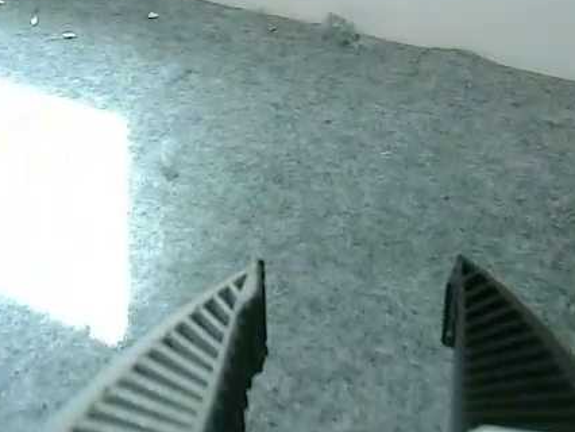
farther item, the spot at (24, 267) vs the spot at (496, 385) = spot at (24, 267)
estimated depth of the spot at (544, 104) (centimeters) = 45
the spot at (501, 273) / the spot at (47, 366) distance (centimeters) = 23
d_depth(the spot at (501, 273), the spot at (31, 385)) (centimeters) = 5
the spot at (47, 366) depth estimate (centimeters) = 29
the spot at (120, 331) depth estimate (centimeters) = 30
